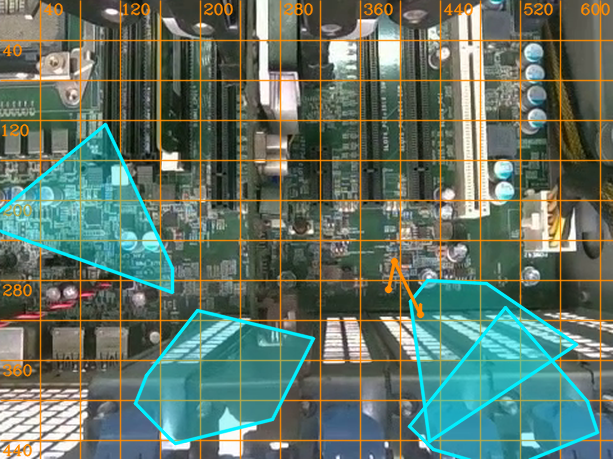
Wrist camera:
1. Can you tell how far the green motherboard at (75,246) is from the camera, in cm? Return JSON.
{"value_cm": 21.6}
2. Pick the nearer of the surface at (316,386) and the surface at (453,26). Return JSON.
{"value": "surface at (316,386)"}
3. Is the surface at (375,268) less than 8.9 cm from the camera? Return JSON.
{"value": false}
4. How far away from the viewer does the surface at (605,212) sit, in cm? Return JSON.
{"value_cm": 14.3}
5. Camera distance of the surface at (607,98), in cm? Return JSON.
{"value_cm": 17.9}
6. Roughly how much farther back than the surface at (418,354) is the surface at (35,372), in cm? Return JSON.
{"value_cm": 6.7}
